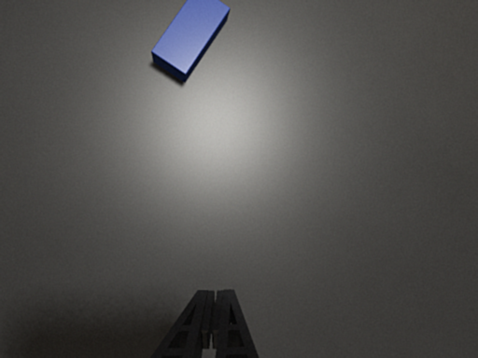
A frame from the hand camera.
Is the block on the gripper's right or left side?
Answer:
left
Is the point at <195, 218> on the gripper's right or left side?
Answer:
left
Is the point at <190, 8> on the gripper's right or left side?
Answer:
left
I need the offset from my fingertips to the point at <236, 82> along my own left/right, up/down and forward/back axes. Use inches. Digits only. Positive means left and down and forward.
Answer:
(-0.2, -2.8, +5.6)
